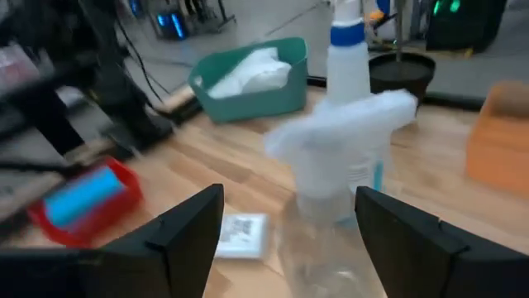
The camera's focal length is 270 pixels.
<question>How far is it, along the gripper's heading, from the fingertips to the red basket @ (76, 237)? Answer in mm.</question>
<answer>241 millimeters</answer>
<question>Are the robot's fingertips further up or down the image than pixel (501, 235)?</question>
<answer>up</answer>
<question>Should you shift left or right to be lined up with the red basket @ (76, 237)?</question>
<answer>left</answer>
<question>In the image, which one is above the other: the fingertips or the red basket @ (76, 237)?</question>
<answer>the fingertips</answer>
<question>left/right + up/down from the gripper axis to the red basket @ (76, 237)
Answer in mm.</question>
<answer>301 millimeters left / 213 millimeters down</answer>
